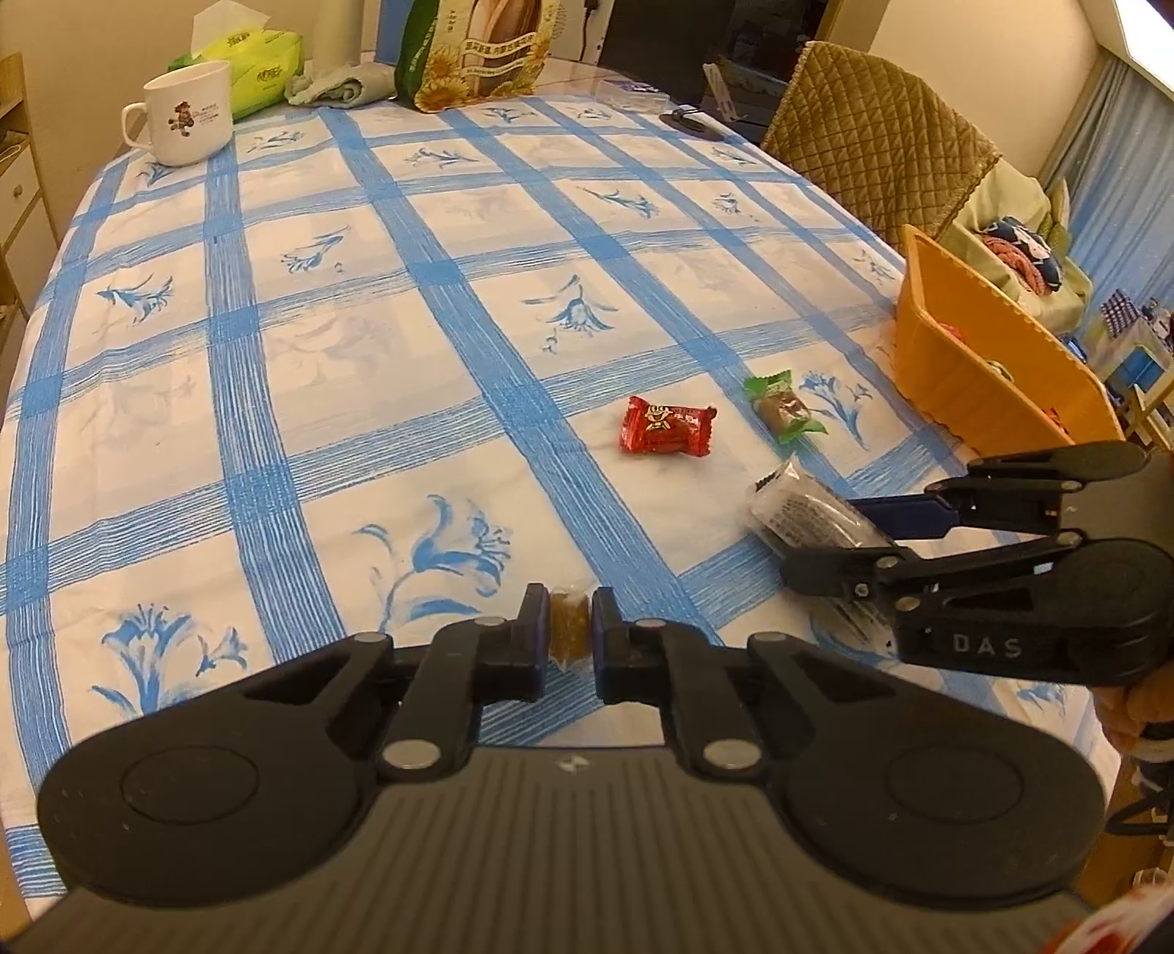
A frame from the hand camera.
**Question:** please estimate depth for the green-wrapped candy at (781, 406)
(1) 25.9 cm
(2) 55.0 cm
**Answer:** (1)

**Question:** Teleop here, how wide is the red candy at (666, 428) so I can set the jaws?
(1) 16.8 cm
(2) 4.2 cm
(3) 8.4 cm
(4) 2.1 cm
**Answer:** (4)

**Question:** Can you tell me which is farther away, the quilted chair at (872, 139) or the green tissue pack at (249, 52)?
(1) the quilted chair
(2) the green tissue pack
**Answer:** (1)

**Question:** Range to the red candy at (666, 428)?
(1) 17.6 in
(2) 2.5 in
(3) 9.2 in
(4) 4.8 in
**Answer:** (3)

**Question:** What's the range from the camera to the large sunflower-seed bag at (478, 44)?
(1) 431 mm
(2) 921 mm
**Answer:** (1)

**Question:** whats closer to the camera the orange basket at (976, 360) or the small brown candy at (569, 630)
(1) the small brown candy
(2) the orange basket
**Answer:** (1)

